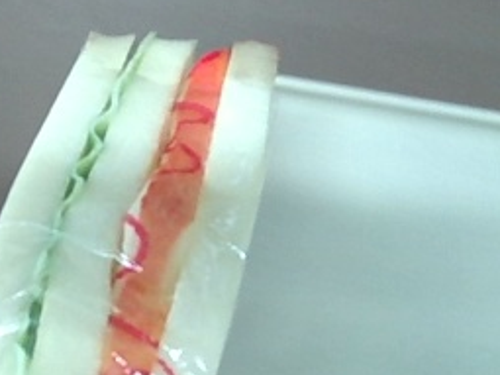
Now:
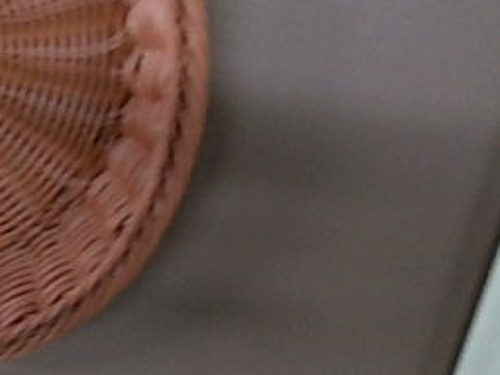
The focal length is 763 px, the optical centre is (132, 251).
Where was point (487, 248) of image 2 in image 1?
hidden
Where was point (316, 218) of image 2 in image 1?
out of view
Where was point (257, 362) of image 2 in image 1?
out of view
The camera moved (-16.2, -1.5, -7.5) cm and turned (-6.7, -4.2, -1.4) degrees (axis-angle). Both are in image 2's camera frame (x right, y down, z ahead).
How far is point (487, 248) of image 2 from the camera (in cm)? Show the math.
In image 1: hidden, so can't triangulate
Depth ≈ 36.5 cm
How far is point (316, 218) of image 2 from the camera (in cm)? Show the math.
In image 1: out of view, so can't triangulate
Depth ≈ 37.2 cm
